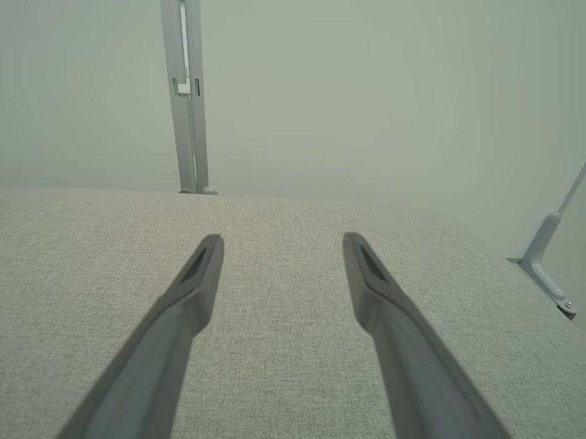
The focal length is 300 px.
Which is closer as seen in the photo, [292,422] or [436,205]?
[292,422]

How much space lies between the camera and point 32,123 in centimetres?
66.3

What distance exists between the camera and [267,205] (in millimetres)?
445

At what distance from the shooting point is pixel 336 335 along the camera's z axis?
0.825 feet

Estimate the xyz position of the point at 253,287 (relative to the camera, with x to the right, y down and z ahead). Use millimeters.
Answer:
(-38, 65, 283)

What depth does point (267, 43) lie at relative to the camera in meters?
0.63

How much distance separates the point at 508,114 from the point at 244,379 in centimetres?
82.6

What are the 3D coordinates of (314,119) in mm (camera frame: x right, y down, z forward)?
(50, -235, 709)

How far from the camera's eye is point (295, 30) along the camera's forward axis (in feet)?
2.03

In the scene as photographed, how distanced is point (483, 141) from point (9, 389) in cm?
92.0

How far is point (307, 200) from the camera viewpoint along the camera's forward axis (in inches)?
18.87

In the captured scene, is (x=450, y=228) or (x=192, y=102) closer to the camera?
(x=450, y=228)

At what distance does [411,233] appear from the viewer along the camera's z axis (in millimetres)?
421

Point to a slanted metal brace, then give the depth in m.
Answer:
(538,250), 0.914 m

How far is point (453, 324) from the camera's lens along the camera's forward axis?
280 mm

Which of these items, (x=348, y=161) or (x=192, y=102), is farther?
(x=348, y=161)

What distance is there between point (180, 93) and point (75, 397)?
0.64 meters

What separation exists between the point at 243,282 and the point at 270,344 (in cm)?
7.2
